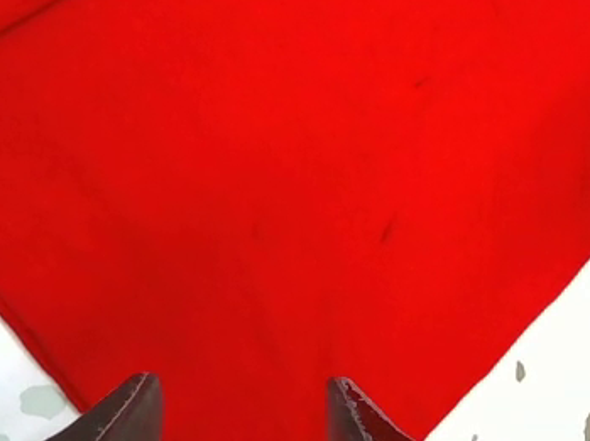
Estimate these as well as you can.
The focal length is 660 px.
Q1. Say the depth of the point at (502, 328). Use cm. Use a full sentence.
A1. In this image, the depth of the point at (502, 328) is roughly 31 centimetres.

Q2. how far is it the point at (367, 355) to the point at (470, 418)
Use cm. Use a full sentence.
A2. The point at (470, 418) lies at a distance from the point at (367, 355) of about 6 centimetres.

Q3. Ranking the point at (489, 261) and the point at (63, 51) by distance from the camera, which comes out farther? Use a full sentence.
A3. Of the point at (489, 261) and the point at (63, 51), the one farther from the camera is the point at (489, 261).

Q4. Estimate depth: the point at (372, 387). Use cm. Use a full sentence.
A4. Relative to the camera, the point at (372, 387) sits at a depth of 28 centimetres.

